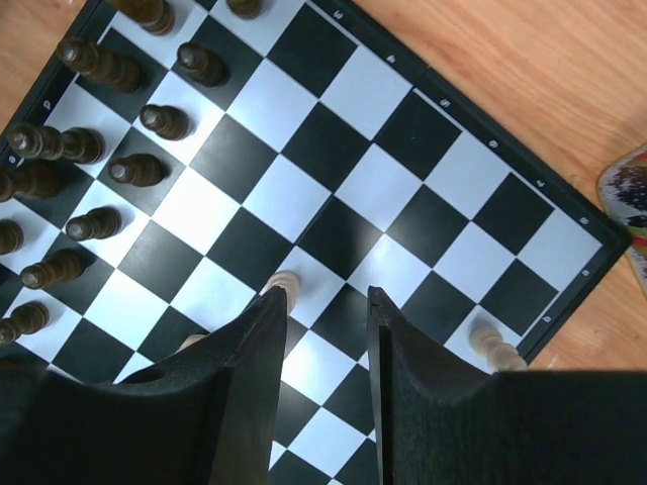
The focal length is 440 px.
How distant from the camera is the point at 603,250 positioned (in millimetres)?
220

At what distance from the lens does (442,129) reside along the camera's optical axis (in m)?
0.21

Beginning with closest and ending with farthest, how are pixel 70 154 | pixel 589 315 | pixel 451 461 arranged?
pixel 451 461, pixel 70 154, pixel 589 315

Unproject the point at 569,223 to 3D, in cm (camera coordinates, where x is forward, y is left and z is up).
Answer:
(21.7, -12.7, 1.0)

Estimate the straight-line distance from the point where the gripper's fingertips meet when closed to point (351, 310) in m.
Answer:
0.08

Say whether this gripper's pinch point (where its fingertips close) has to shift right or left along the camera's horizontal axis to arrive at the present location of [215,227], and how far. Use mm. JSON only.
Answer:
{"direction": "left", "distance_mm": 54}

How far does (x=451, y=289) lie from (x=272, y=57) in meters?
0.14

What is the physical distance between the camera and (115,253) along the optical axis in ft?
0.72

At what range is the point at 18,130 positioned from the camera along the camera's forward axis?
0.533ft

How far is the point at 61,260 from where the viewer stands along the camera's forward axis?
0.686ft

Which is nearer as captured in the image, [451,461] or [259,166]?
[451,461]

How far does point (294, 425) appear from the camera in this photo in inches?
9.29

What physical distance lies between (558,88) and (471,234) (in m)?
0.09

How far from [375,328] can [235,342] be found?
0.03 meters

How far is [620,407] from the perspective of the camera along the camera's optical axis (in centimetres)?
3.1

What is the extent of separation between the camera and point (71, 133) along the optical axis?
0.19 metres

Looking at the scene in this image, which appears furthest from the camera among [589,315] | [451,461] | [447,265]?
[589,315]

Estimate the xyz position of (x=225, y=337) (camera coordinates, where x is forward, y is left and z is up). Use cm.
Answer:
(9.7, 2.1, -2.1)

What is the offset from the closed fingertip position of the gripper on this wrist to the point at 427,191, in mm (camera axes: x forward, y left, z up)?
(65, -50, 44)

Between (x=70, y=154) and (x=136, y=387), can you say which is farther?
(x=70, y=154)

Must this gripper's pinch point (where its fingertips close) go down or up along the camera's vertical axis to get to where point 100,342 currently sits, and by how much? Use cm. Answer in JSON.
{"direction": "down", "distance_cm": 3.2}

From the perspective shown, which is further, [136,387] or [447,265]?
[447,265]

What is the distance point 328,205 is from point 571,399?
186 mm

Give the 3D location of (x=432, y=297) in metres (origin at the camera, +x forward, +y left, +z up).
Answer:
(0.224, -0.057, -0.029)

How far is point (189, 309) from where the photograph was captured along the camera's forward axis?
0.22 meters

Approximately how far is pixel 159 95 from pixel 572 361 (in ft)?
0.87

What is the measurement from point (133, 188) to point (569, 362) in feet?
0.84
